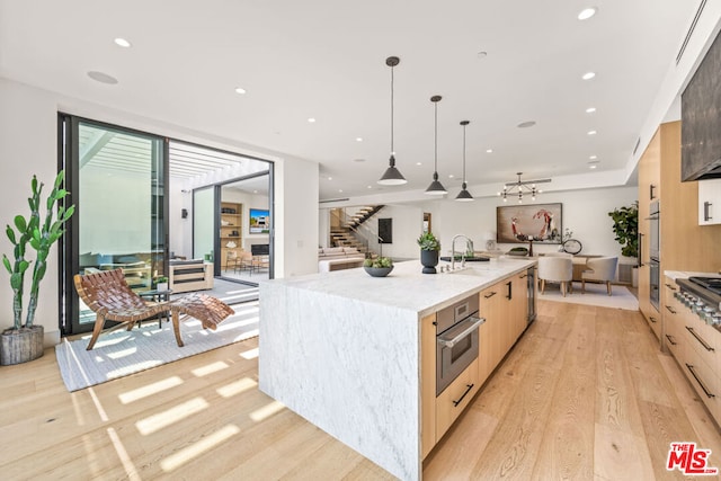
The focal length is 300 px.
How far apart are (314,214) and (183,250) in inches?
229

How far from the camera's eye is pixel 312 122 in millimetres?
4090

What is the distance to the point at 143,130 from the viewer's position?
4.05 metres

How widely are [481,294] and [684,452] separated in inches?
51.5

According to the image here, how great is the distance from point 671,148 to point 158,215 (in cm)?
629

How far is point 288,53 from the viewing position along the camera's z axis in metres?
2.54

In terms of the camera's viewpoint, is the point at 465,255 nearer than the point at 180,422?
No

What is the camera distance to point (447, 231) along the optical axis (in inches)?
399

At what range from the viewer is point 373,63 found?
8.77 ft

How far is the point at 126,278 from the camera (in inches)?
160

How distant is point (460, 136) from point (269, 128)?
9.55 feet

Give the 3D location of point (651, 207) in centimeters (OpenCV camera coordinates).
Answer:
(352, -40, 360)

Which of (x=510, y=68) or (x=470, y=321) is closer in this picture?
(x=470, y=321)

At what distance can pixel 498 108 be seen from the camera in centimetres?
364

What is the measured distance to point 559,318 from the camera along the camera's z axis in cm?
436

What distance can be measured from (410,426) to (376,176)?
6.85 m

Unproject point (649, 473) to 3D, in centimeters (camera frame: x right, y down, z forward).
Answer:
(146, 118, 150)

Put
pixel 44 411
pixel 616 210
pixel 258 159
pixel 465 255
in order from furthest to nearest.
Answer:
pixel 616 210 > pixel 258 159 > pixel 465 255 > pixel 44 411

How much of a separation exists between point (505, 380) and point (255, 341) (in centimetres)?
259

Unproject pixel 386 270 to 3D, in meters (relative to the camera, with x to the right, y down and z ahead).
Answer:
(0.22, 0.25, 2.45)

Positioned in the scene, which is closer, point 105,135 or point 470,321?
point 470,321

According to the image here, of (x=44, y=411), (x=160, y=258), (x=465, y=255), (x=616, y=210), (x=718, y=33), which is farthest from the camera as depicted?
(x=616, y=210)

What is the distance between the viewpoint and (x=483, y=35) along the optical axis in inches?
90.0
